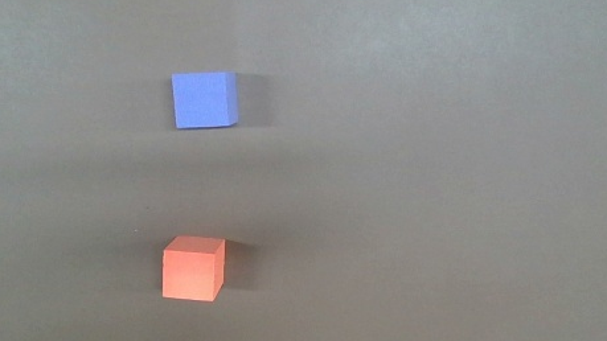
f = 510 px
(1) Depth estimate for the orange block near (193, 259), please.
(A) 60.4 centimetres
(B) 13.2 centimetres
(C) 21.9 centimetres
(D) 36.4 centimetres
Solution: (A)
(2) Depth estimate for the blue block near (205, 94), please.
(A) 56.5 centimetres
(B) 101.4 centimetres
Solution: (A)
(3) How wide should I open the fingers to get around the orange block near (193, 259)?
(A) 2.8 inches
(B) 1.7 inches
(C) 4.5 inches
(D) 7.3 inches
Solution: (A)
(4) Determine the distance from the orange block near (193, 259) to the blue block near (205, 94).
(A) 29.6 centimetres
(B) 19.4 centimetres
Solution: (B)
